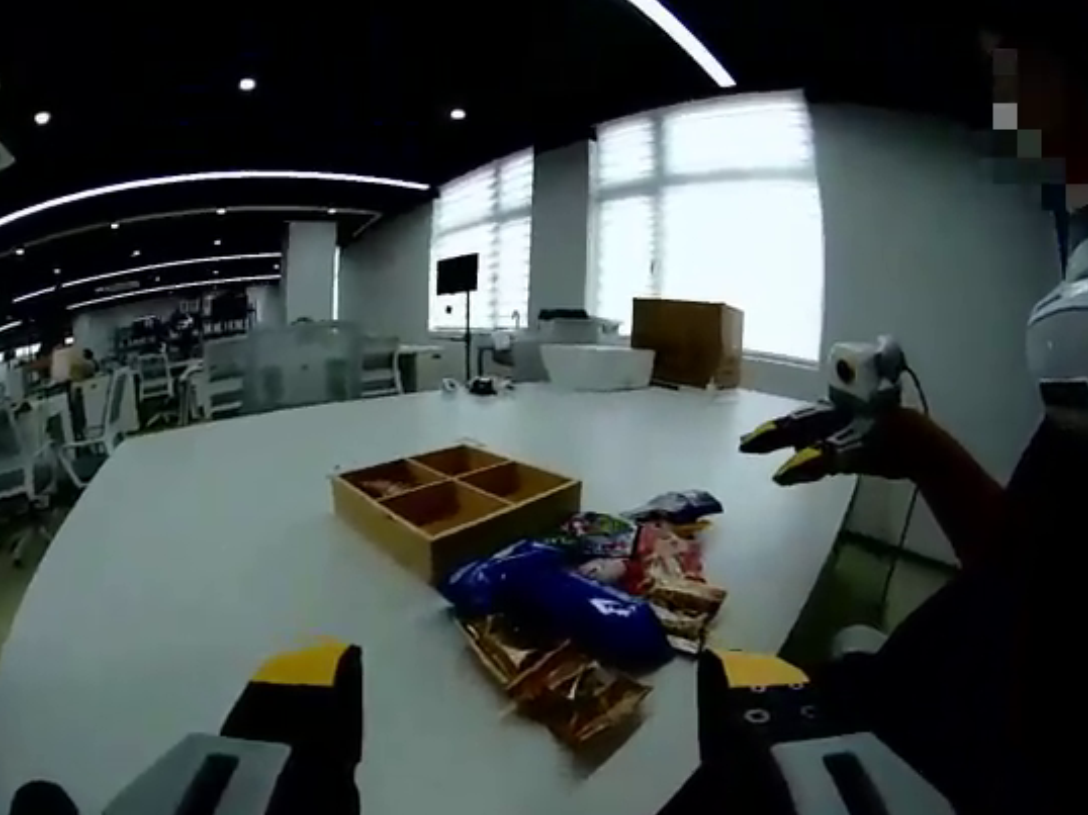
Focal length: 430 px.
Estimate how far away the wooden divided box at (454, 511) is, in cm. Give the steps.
Real size ≈ 23.8 cm
Edge pixels: (362, 535), (576, 481)
Size in pixels = √((576 - 362)² + (535 - 481)²) = 221 px
Distance = focal length · real size / size in pixels = 430 · 23.8 / 221 = 46.3 cm
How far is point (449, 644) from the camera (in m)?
0.271
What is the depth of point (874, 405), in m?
0.297
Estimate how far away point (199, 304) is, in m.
4.698
